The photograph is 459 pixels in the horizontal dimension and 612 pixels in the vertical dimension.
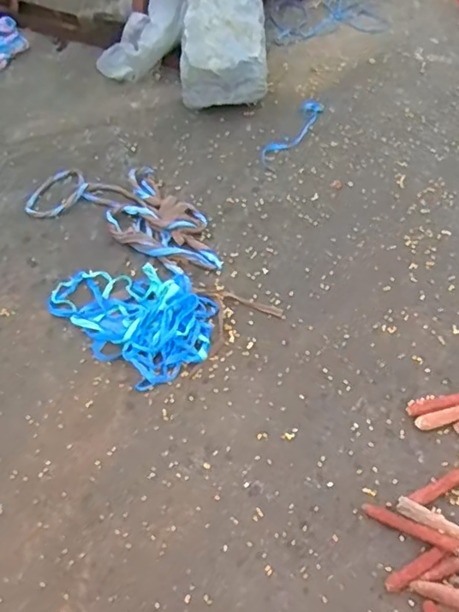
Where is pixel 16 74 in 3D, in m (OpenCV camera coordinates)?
(-0.967, -1.052, 2.589)

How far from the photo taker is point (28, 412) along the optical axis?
149.2cm

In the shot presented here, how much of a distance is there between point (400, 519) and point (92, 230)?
126.6cm

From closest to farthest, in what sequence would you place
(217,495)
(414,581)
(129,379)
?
(414,581) < (217,495) < (129,379)

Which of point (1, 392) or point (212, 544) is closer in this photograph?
point (212, 544)

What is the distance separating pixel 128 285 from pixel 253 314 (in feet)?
1.278

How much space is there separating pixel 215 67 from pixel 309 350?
112.5 cm

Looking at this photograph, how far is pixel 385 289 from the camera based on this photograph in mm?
1595

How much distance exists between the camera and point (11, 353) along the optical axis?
1615mm

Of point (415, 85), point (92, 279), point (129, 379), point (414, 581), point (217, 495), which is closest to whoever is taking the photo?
point (414, 581)

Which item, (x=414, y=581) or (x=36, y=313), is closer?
(x=414, y=581)

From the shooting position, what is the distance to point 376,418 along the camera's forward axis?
54.14 inches

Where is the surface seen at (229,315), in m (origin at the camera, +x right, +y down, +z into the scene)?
(-0.001, 0.028, 1.591)

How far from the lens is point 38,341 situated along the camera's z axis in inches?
63.56

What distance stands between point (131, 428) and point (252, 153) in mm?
1080

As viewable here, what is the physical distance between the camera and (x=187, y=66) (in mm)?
2002

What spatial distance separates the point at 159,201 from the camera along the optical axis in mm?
1872

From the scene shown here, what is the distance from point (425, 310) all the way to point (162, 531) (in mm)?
904

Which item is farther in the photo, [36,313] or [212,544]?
[36,313]

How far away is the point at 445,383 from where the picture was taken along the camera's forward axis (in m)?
1.409

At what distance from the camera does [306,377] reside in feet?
4.787

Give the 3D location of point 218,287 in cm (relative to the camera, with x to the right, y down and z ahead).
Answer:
(-3.1, -5.4, 166.0)

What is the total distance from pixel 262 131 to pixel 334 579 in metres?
1.501
